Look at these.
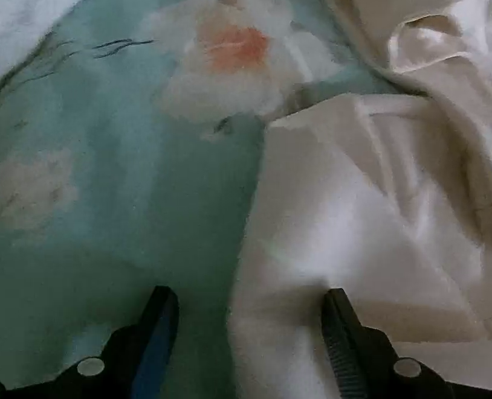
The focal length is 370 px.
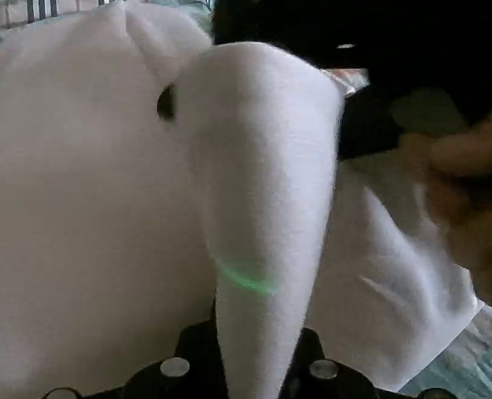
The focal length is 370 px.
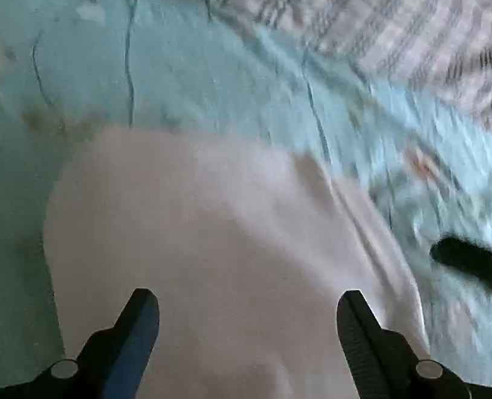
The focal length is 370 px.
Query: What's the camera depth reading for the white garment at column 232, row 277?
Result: approx. 20.5 cm
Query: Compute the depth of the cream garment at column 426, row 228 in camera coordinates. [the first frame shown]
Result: approx. 15.4 cm
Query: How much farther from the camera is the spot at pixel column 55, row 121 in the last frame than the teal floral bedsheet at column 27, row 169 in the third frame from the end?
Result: 14.0 cm
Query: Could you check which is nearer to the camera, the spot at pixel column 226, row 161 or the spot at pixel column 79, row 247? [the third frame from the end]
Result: the spot at pixel column 79, row 247
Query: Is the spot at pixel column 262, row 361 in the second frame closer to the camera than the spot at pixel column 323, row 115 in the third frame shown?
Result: yes
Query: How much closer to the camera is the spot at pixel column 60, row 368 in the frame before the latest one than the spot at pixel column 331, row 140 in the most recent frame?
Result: 35.2 cm
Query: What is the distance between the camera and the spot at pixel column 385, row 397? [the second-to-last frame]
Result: approx. 7.1 cm
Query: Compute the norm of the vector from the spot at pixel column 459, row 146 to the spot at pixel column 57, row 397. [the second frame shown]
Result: approx. 14.0 cm
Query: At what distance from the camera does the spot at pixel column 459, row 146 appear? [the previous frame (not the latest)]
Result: approx. 11.5 cm
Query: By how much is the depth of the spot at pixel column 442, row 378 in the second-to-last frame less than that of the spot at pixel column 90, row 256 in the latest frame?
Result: 3.4 cm
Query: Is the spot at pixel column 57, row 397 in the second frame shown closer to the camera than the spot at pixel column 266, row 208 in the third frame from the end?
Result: yes
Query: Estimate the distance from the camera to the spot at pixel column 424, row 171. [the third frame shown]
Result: approx. 52.0 cm
